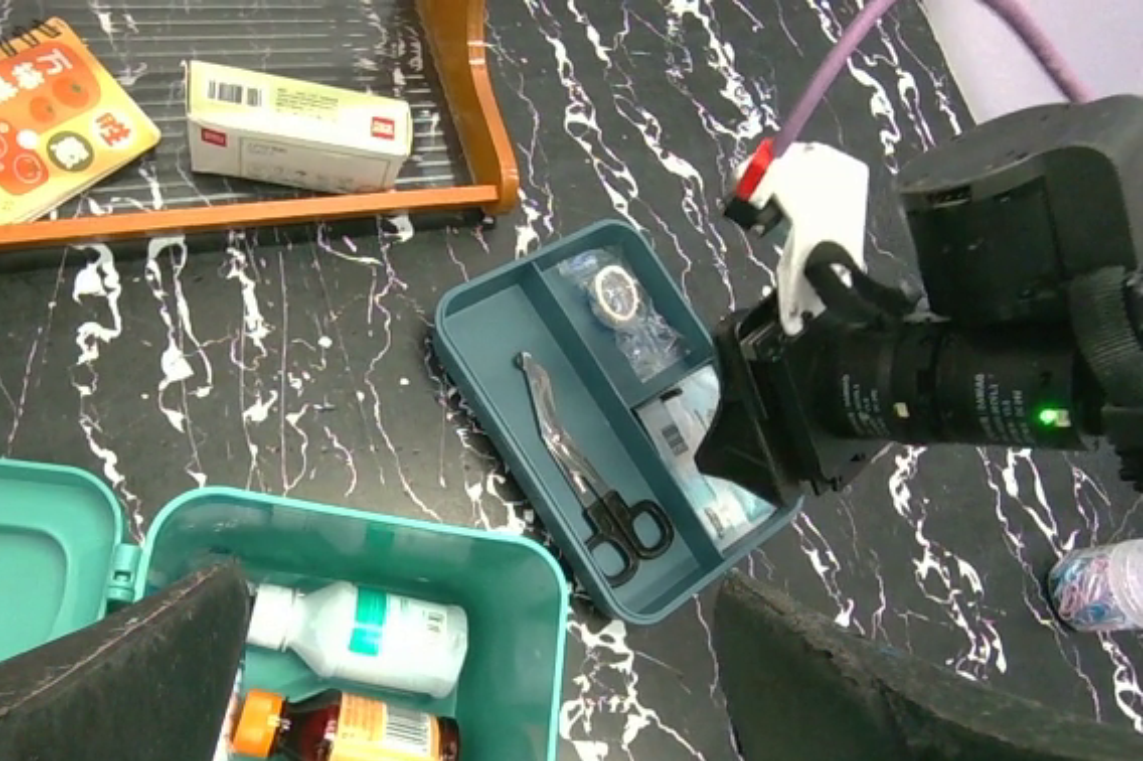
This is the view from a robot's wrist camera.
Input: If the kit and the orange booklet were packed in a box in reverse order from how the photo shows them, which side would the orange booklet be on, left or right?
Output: Right
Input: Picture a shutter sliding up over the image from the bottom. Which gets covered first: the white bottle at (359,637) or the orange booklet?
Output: The white bottle
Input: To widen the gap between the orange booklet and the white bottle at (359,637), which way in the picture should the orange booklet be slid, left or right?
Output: Left
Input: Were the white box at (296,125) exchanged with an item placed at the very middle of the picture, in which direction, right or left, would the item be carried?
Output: Left
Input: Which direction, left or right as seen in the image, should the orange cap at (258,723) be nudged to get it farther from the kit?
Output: Left
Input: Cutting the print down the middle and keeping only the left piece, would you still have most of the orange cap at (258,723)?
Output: Yes
